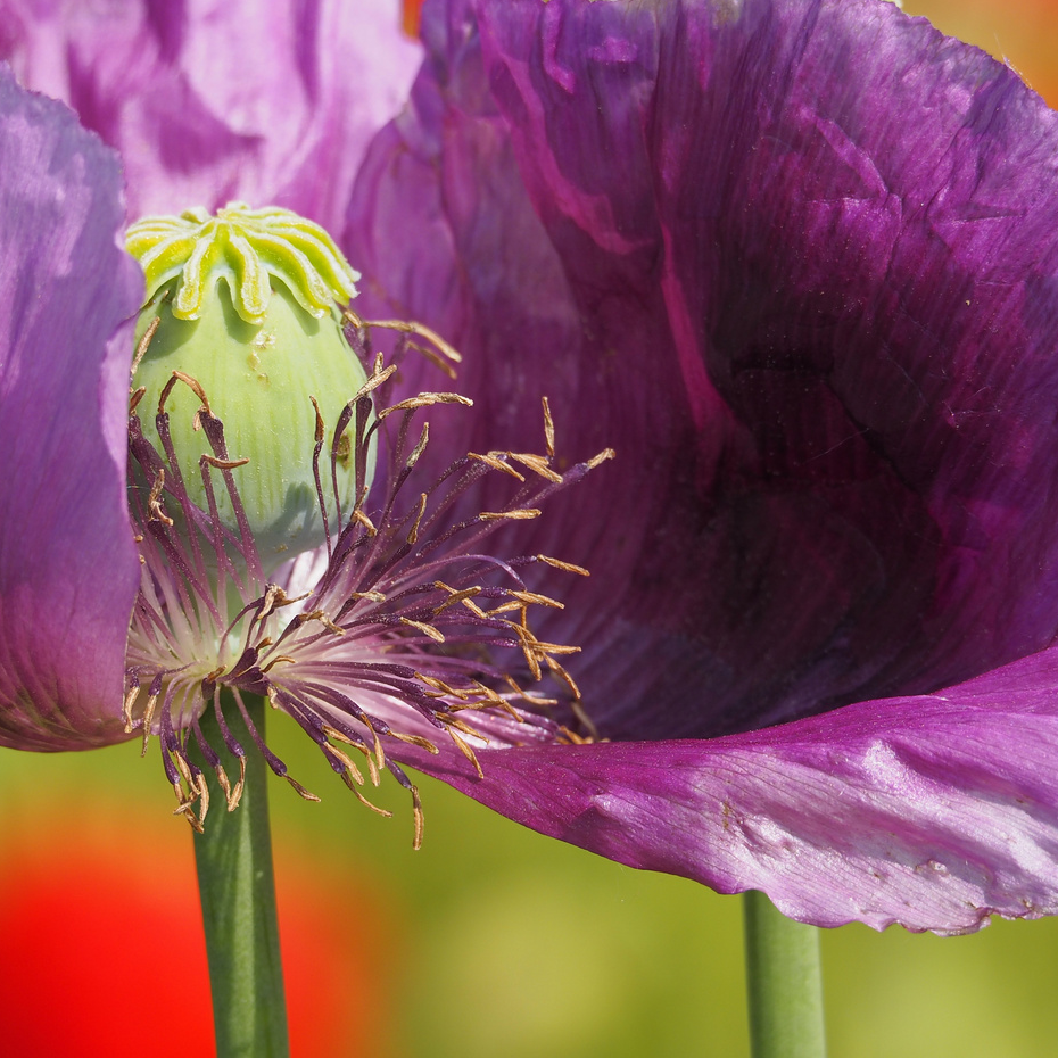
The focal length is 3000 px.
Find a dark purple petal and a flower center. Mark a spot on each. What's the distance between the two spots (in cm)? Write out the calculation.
Dark purple petal: at (832, 444), depth: about 18.8 cm
Flower center: at (346, 585), depth: about 19.9 cm
Gap across the image: about 3.2 cm
Depth gap = 19.9 - 18.8 = 1.1 cm
Total distance = sqrt(gap across the image^2 + depth gap^2) = sqrt(3.2^2 + 1.1^2) = 3.4 cm
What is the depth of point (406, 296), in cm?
21.1
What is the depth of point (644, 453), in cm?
20.0
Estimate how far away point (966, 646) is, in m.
0.18
